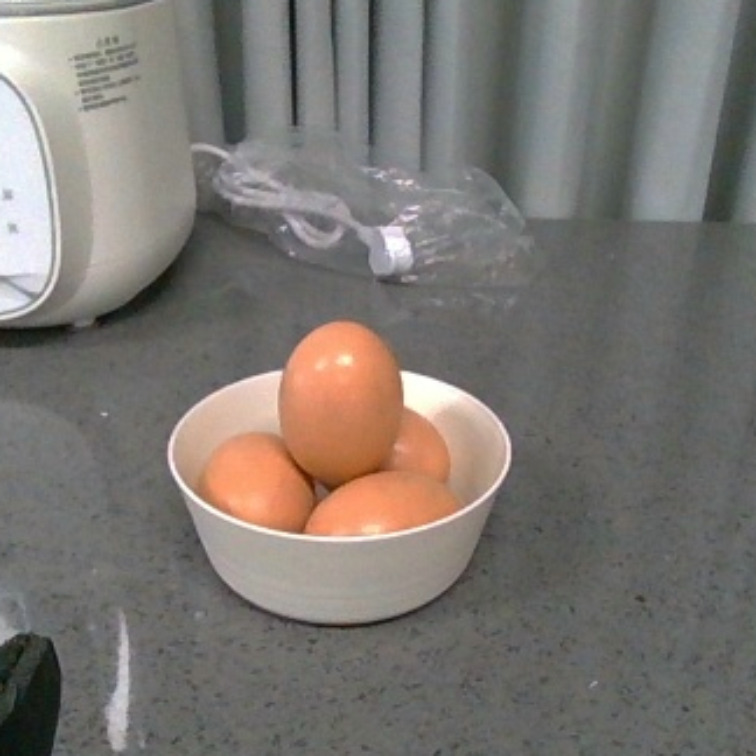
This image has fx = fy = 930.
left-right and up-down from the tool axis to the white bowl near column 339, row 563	1.0cm left, 10.6cm down
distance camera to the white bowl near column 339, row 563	29.0cm
